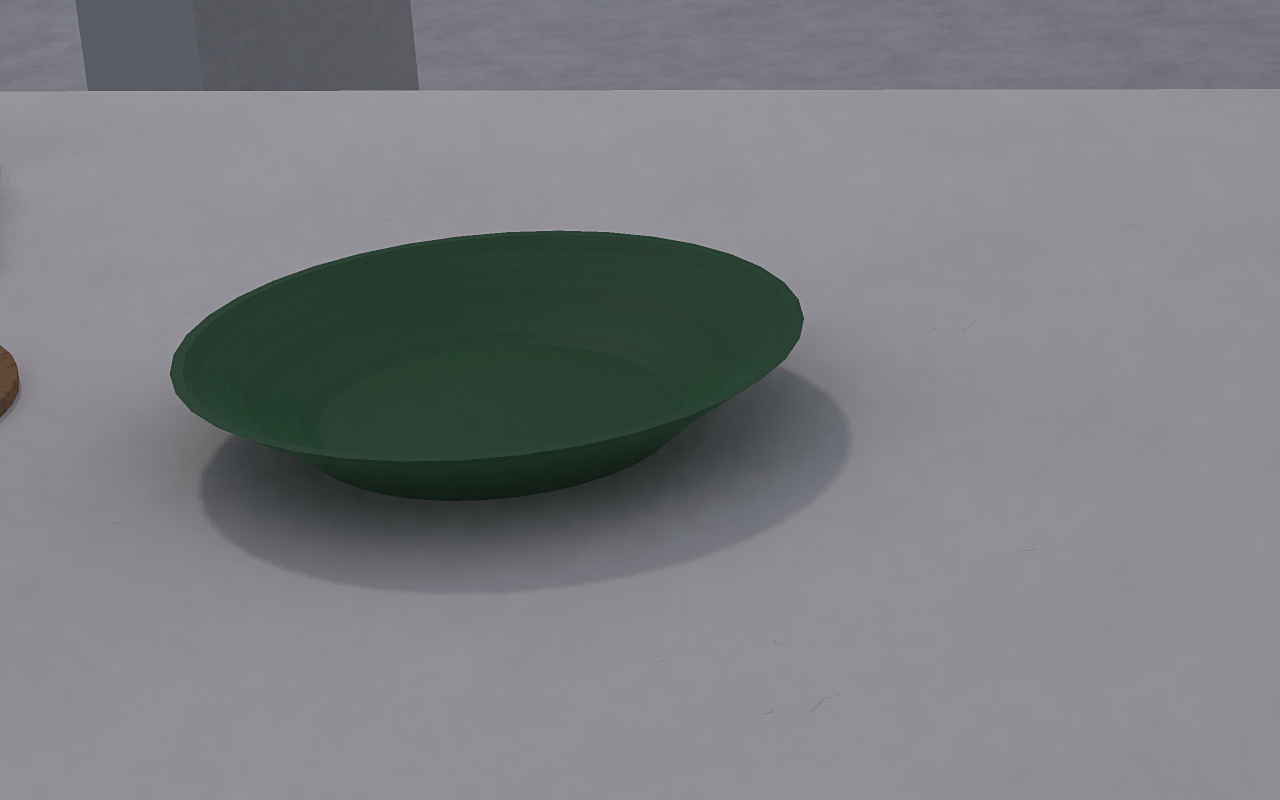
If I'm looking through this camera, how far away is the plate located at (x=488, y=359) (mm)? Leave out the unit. 885
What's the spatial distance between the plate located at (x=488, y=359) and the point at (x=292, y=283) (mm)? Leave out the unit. 56
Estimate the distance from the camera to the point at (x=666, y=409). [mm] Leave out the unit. 845
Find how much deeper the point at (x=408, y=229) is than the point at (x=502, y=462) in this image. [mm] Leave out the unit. 219
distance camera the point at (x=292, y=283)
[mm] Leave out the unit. 894
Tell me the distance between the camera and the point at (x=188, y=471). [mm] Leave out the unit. 841
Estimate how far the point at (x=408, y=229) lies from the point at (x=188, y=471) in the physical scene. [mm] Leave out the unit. 177
